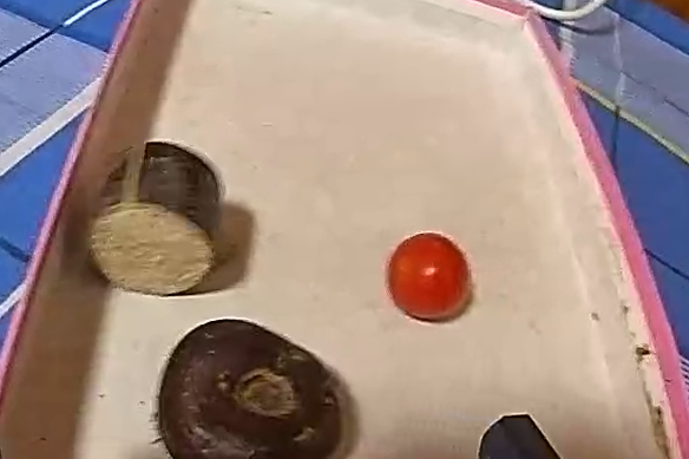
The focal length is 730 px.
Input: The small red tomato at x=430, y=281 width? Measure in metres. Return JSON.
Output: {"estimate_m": 0.025}
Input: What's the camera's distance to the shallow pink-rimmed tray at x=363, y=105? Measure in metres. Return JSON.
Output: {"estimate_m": 0.298}
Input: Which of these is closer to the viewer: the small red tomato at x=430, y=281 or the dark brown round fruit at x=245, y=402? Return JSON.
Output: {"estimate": "dark brown round fruit"}
